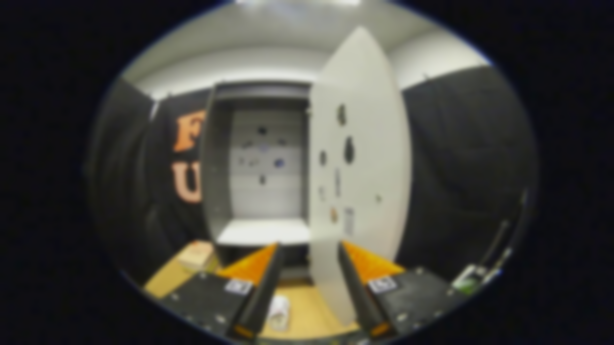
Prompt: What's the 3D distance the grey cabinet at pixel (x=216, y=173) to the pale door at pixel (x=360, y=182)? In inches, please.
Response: The grey cabinet at pixel (x=216, y=173) and the pale door at pixel (x=360, y=182) sit about 20.0 inches from each other.

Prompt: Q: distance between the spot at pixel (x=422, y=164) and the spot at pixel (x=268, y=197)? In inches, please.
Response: In the real scene, the spot at pixel (x=422, y=164) and the spot at pixel (x=268, y=197) are separated by 37.7 inches, point to point.

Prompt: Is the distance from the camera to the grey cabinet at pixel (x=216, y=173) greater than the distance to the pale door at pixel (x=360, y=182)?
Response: Yes.

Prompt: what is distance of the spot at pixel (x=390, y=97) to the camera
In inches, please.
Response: The spot at pixel (x=390, y=97) has a depth from the camera of 5.3 inches.

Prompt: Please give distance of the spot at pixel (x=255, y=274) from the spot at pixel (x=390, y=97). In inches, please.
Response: Taking depth into account, the spot at pixel (x=255, y=274) and the spot at pixel (x=390, y=97) are 8.9 inches apart.

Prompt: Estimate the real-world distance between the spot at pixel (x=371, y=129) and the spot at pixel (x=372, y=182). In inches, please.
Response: As the crow flies, the spot at pixel (x=371, y=129) to the spot at pixel (x=372, y=182) is 3.0 inches.

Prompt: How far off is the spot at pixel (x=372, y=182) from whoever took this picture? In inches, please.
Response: The z-distance from the camera to the spot at pixel (x=372, y=182) is 7.3 inches.

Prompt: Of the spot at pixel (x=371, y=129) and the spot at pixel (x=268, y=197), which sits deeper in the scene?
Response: In terms of distance to the camera, between the spot at pixel (x=371, y=129) and the spot at pixel (x=268, y=197) the larger belongs to the spot at pixel (x=268, y=197).

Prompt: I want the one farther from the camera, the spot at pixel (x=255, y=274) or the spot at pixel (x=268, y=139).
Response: Out of the spot at pixel (x=255, y=274) and the spot at pixel (x=268, y=139), the one further from the camera is the spot at pixel (x=268, y=139).

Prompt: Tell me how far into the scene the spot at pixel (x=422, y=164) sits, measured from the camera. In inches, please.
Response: From where the picture was taken, the spot at pixel (x=422, y=164) is about 32.6 inches away.

